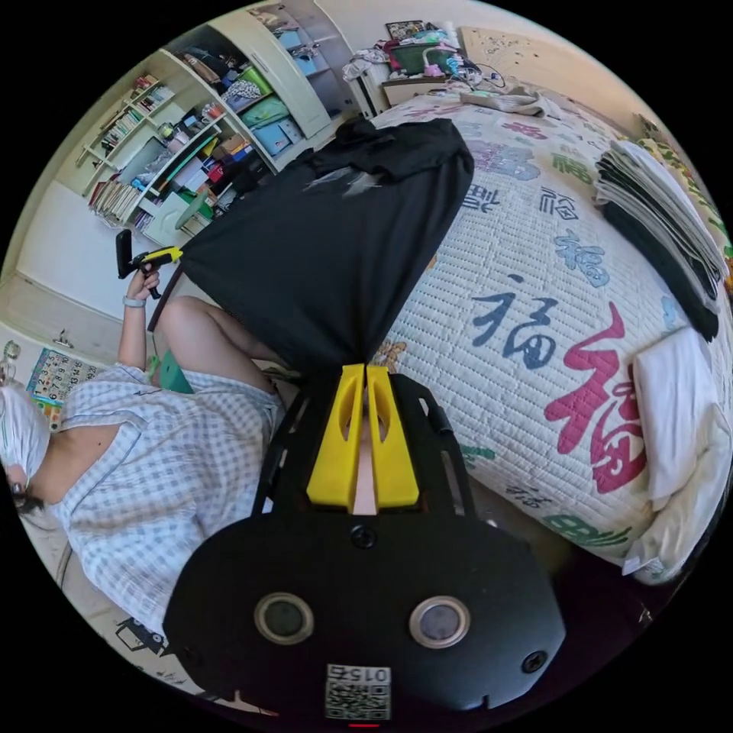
Of pixel 525,386 and pixel 485,294, the one sitting further away is pixel 485,294.
Straight-line distance, pixel 411,553 to pixel 440,290: 23.9 centimetres.
Pixel 384,350 is at a depth of 23.5 centimetres.
As the crow flies, pixel 485,294 to pixel 462,318 is 4.1 centimetres.
The camera depth at pixel 411,553 is 4.0 centimetres.
Between pixel 525,386 and pixel 384,350, the distance is 15.3 centimetres.
